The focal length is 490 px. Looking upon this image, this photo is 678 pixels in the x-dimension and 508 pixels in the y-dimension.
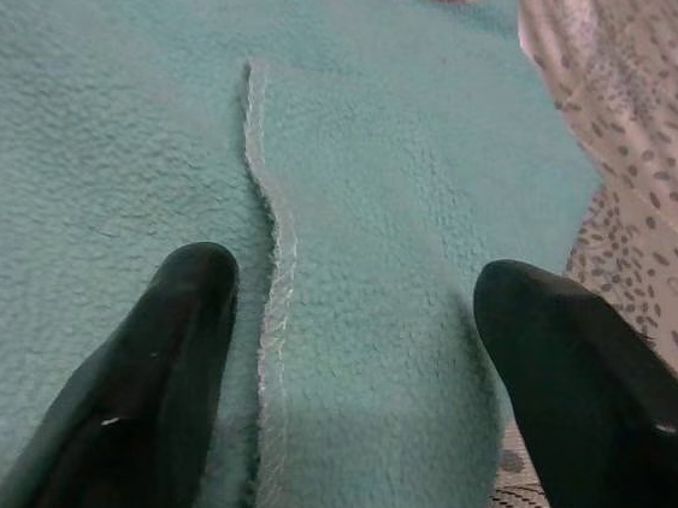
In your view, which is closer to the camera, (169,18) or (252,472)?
(252,472)

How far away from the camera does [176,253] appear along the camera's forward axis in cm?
9.0

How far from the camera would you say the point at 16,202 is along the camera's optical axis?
0.303ft

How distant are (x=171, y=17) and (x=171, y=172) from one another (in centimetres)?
5.2

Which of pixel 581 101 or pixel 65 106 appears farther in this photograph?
pixel 581 101

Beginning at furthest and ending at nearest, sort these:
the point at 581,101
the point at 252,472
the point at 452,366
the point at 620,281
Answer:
the point at 581,101 → the point at 620,281 → the point at 452,366 → the point at 252,472

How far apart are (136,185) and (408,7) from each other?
13.3 cm

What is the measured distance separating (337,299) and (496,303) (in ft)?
0.102

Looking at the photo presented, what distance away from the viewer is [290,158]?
0.375ft

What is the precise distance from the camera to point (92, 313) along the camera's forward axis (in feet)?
0.294

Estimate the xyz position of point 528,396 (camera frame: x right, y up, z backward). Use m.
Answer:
(0.032, -0.024, -0.083)

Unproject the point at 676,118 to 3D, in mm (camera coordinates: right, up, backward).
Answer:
(173, 70, -254)

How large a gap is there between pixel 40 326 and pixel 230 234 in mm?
39

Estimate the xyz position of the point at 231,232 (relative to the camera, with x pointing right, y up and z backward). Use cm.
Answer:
(-2.3, 0.4, -10.3)

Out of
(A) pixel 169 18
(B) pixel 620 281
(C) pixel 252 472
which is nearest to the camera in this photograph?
(C) pixel 252 472

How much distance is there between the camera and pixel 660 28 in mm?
302

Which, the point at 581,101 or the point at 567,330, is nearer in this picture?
the point at 567,330

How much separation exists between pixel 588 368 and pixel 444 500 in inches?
1.65

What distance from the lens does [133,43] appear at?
11.5 centimetres

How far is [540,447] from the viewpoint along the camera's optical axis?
79 mm

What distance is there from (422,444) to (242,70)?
0.100m

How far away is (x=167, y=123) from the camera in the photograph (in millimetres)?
106

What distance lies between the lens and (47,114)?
97 mm
